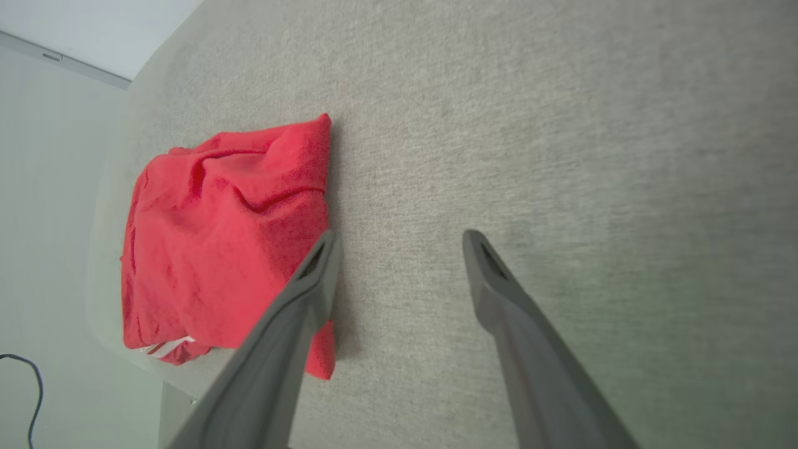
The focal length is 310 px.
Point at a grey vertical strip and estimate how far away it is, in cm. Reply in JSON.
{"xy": [73, 66], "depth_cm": 77.8}
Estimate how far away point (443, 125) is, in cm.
14.6
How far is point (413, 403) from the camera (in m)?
0.15
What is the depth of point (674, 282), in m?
0.10
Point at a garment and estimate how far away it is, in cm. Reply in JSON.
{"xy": [228, 214], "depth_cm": 16.1}
